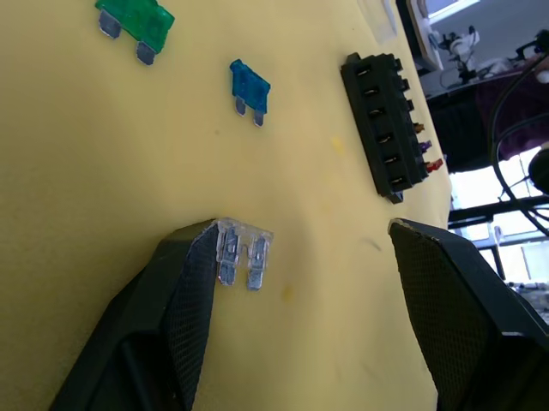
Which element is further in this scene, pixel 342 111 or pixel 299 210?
pixel 342 111

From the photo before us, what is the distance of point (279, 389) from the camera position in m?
0.097

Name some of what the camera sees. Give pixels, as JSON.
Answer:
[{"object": "clear fuse", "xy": [243, 258]}]

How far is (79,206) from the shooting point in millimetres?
66

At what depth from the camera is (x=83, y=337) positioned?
2.43 inches

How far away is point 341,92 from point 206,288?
0.595 feet

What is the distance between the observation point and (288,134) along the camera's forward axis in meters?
0.142

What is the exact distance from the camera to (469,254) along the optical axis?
6.7 cm

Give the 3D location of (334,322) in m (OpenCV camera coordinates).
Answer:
(0.026, 0.048, 0.132)

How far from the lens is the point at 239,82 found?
0.389 feet

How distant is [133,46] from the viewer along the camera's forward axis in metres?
0.087

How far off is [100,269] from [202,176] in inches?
1.46

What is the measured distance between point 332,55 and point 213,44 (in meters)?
0.131

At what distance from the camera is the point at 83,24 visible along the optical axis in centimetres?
7.7

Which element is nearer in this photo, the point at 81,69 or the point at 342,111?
the point at 81,69

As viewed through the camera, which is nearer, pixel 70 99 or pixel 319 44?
pixel 70 99

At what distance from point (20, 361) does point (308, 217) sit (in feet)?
0.332

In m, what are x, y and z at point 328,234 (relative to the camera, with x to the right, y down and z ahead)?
(0.026, 0.015, 0.148)
